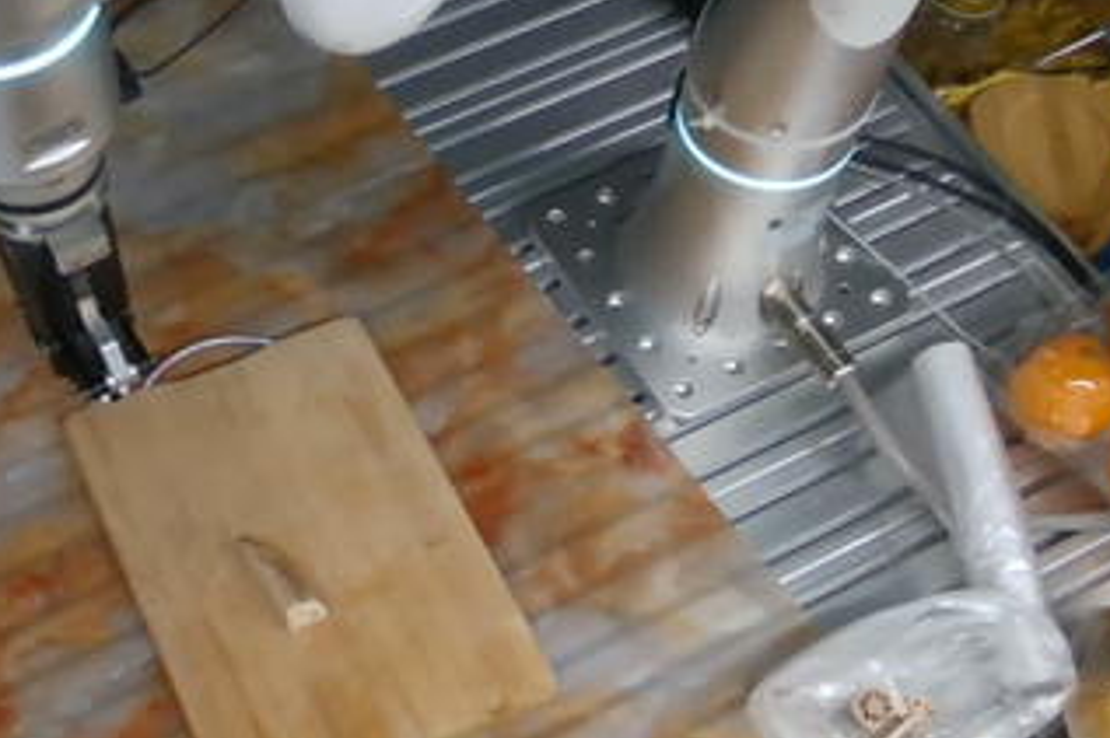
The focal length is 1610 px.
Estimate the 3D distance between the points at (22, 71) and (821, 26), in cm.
50.7
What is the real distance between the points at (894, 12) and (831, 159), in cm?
12.5
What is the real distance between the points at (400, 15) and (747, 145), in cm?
47.3
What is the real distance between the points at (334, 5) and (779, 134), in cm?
50.4
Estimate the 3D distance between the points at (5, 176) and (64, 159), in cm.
2.8
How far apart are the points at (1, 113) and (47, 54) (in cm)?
3.6
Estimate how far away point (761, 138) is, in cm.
104.7
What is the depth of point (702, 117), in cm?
107.2
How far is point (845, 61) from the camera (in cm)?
98.5
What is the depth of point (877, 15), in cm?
95.4
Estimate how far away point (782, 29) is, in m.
0.974
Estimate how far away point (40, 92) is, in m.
0.702
